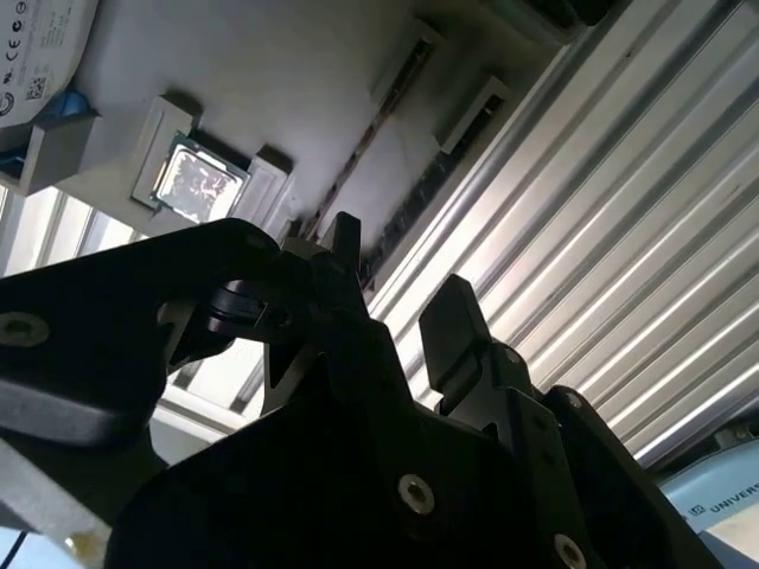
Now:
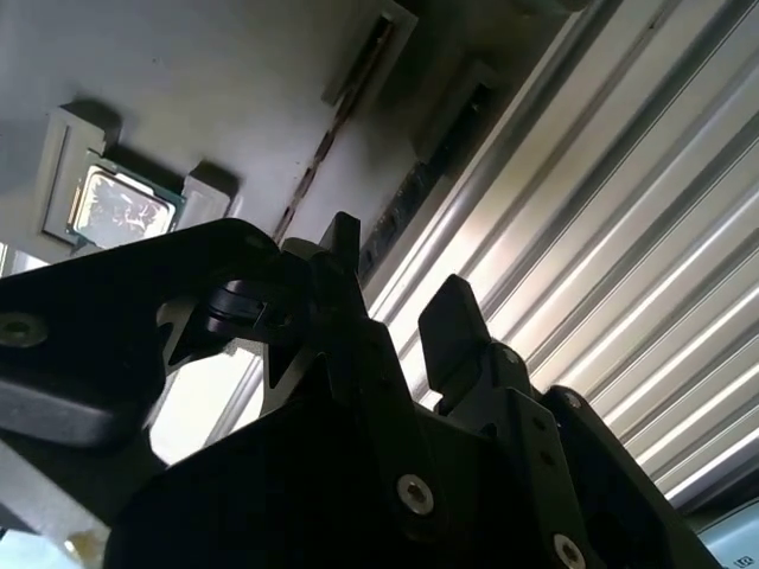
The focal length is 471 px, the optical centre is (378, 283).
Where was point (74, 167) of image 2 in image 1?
[163, 145]
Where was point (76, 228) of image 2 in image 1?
[159, 195]
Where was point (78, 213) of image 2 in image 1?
[163, 183]
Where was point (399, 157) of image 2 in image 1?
[426, 147]
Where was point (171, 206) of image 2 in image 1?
[239, 180]
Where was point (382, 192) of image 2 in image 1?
[409, 176]
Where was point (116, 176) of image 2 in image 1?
[198, 153]
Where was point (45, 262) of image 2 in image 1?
[123, 225]
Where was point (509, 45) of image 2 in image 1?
[517, 64]
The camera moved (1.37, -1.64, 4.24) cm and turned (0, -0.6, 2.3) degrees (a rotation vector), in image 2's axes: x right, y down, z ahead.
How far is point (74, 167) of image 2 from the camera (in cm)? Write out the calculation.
Same point in image 1: (163, 145)
Lens distortion: small
Corrected for the turn = (163, 145) rotated by (0, 0.6, -2.3) degrees = (164, 154)
Shift in x = 164 − 74 = 90 px
Pixels from centre = 164 − 378 = -214 px
Depth = (focal length × move right − pixels from centre × move ahead) ÷ shift = (471 × 1.37 − (-214) × 4.24) ÷ 90 = (645.27 − (-907.36)) ÷ 90 = 1552.63 ÷ 90 = 17.3 cm
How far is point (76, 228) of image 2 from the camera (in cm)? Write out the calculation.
Same point in image 1: (159, 195)
Lens distortion: small
Corrected for the turn = (159, 195) rotated by (0, 0.6, -2.3) degrees = (162, 204)
Shift in x = 162 − 76 = 86 px
Pixels from centre = 162 − 378 = -216 px
Depth = (focal length × move right − pixels from centre × move ahead) ÷ shift = (471 × 1.37 − (-216) × 4.24) ÷ 86 = (645.27 − (-915.84)) ÷ 86 = 1561.11 ÷ 86 = 18.2 cm
